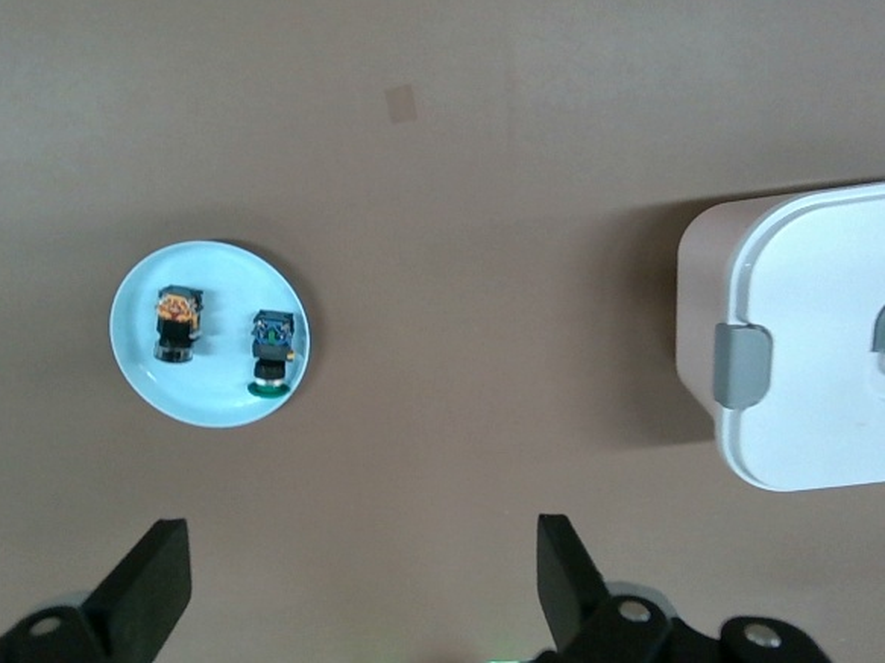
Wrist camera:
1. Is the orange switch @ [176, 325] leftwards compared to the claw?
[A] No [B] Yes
[B] Yes
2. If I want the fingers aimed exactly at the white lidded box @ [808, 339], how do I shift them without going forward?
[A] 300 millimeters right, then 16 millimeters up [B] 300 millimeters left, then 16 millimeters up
[A] 300 millimeters right, then 16 millimeters up
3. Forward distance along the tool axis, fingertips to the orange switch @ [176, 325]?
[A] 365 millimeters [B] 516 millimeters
[A] 365 millimeters
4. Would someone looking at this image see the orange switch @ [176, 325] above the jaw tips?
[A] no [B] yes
[B] yes
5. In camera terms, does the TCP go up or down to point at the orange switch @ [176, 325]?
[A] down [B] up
[B] up
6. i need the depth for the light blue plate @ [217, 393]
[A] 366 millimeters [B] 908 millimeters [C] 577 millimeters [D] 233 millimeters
[C] 577 millimeters
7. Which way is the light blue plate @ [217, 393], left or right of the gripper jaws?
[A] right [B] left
[B] left
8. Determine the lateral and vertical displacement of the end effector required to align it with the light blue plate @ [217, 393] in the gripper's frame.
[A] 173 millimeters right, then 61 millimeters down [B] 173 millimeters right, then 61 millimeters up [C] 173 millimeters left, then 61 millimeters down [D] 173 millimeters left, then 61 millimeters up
[C] 173 millimeters left, then 61 millimeters down
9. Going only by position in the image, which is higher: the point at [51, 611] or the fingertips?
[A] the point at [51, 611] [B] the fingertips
[B] the fingertips
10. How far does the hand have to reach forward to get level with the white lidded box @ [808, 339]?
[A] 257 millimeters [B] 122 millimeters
[A] 257 millimeters
